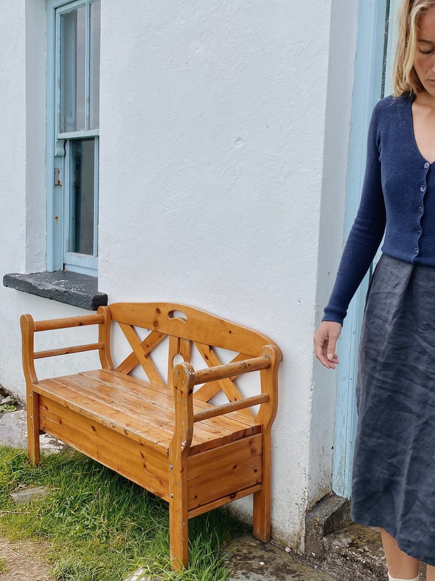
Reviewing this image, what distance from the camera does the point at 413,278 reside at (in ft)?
5.42

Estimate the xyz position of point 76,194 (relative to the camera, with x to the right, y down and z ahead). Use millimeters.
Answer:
(-913, -622, 4348)

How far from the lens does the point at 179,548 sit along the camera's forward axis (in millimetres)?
2313

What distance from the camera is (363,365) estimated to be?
180cm

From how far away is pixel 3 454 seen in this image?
349 centimetres

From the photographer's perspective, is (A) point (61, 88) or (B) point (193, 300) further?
(A) point (61, 88)

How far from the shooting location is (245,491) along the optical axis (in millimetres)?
2491

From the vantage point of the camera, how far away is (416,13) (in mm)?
1497

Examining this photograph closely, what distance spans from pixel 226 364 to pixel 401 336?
0.93 meters

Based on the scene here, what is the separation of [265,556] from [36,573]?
861mm

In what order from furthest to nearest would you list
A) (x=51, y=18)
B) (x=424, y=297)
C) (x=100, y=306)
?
(x=51, y=18), (x=100, y=306), (x=424, y=297)

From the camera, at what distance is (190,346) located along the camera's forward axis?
9.71ft

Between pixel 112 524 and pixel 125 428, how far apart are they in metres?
0.50

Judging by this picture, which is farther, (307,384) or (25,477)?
(25,477)

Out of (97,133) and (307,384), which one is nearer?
(307,384)

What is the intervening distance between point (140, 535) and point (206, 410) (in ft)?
2.02

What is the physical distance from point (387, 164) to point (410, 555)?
1.02 meters

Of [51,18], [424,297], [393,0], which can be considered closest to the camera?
[424,297]

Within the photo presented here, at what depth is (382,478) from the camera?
1.77 metres

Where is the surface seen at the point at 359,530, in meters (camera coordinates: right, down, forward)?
(0.54, 0.92, 2.50)

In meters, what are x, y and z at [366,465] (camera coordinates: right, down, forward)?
(0.41, 0.48, 1.78)

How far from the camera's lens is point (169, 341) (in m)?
3.06

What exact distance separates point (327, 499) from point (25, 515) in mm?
1327
